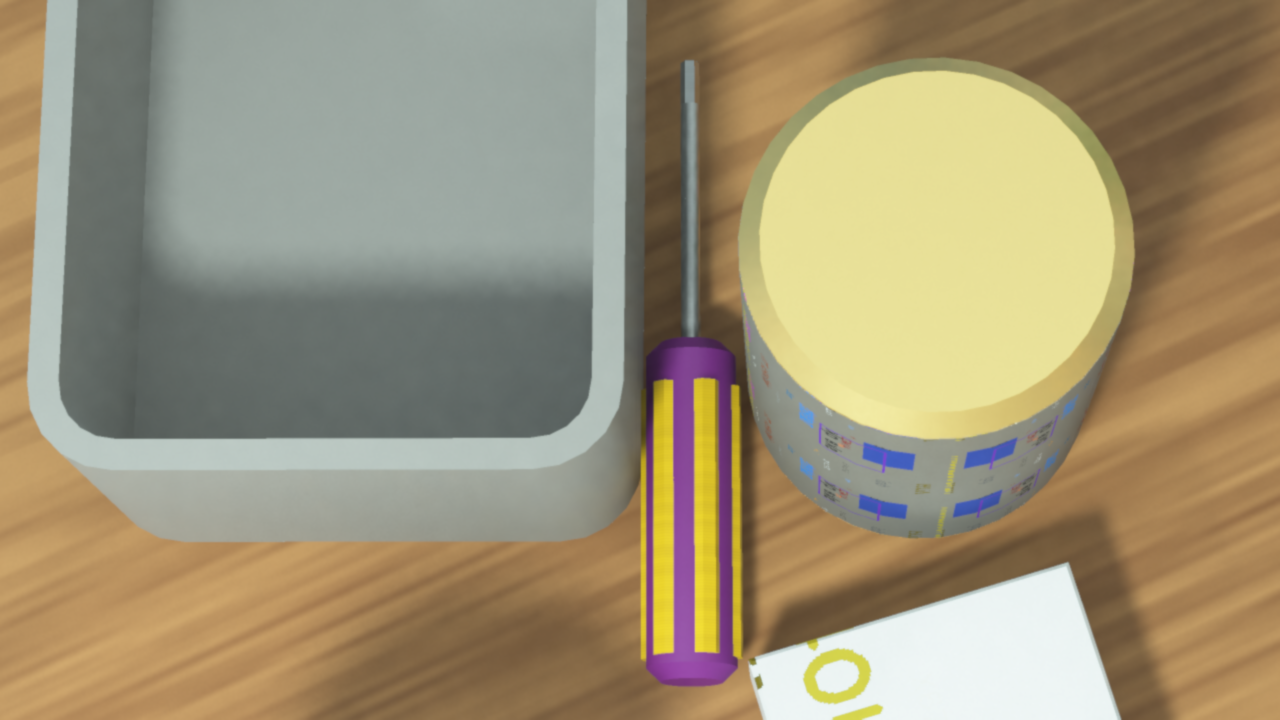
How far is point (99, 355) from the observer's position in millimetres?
690

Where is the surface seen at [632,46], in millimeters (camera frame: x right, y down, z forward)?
(-2, -65, 685)

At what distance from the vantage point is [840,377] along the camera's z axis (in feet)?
2.002

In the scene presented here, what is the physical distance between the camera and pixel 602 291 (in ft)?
2.134

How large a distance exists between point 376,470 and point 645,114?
0.132 metres

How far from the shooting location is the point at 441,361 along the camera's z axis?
72.5 centimetres

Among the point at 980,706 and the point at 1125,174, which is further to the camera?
the point at 1125,174

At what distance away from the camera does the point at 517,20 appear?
743 millimetres

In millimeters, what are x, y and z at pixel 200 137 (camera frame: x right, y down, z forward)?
(-98, -50, 740)

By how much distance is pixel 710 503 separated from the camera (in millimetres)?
697

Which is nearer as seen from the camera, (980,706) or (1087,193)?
(1087,193)

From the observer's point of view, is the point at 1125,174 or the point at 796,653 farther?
the point at 1125,174

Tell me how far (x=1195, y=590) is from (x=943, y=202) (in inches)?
5.34

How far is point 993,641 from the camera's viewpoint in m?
0.680

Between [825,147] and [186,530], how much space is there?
176mm

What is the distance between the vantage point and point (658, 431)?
27.68 inches

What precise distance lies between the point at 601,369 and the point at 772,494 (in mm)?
84
